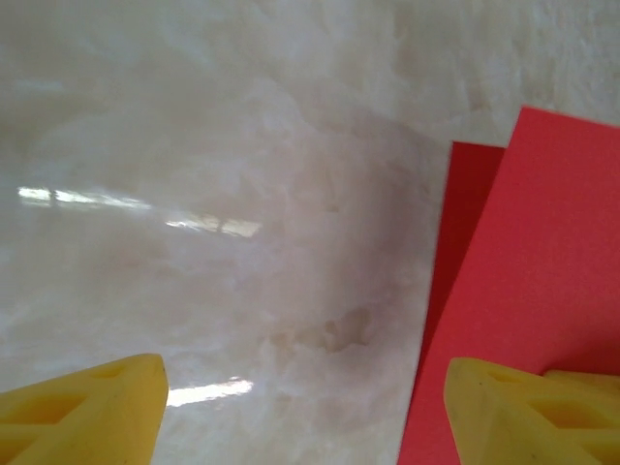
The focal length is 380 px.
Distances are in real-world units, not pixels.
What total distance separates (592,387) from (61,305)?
0.658 ft

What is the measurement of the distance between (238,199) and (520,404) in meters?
0.136

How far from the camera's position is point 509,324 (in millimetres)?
151

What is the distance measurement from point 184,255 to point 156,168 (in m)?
0.038

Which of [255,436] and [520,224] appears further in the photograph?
[255,436]

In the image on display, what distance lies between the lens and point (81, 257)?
0.140 metres

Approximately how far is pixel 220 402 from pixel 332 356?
74 mm

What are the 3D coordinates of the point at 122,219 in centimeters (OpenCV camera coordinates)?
(-7.0, -0.6, 14.6)

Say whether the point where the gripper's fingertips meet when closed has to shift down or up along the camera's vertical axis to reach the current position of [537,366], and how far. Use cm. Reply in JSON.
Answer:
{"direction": "down", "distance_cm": 1.9}

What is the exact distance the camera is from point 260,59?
0.170 m

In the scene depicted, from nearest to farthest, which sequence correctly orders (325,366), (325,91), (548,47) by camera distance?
(325,91)
(325,366)
(548,47)

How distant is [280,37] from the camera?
175 mm

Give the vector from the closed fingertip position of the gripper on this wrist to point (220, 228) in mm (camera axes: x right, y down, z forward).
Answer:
(-38, -38, 79)

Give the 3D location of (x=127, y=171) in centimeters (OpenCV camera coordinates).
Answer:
(-6.7, -2.4, 14.4)

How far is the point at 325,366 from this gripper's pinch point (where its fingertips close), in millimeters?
144

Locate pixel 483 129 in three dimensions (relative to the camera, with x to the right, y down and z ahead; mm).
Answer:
(141, -83, 297)

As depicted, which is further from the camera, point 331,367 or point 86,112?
point 331,367

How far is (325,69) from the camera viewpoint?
7.60 inches

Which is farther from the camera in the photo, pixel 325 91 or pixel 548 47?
pixel 548 47

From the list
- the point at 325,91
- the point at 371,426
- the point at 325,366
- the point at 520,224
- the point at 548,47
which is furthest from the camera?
the point at 548,47

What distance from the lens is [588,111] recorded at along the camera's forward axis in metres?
0.436

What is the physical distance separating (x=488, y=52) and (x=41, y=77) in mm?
289

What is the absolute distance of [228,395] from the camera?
0.190 m

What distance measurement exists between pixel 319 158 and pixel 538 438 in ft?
0.529

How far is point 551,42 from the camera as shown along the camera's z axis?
34.6 cm

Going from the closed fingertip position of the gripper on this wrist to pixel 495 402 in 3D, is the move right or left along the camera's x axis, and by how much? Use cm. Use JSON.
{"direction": "right", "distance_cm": 3.6}

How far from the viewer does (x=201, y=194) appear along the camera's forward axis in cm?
16.4
